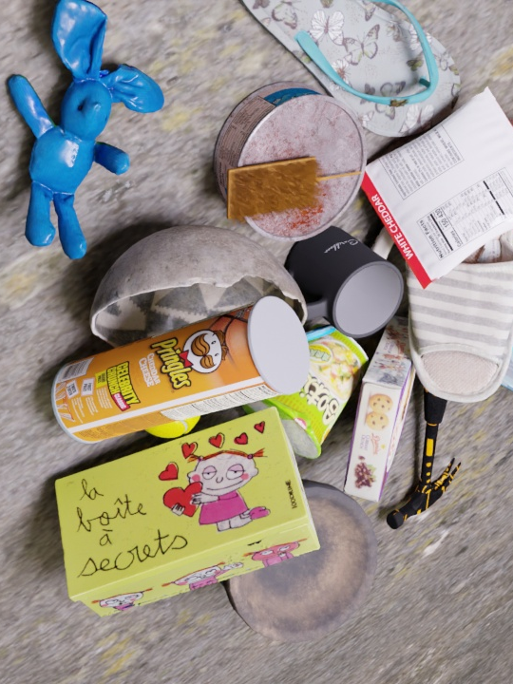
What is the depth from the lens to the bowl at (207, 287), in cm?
72.9
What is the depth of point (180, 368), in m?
0.668
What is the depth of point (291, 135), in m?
0.736
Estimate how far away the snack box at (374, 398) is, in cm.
91.7
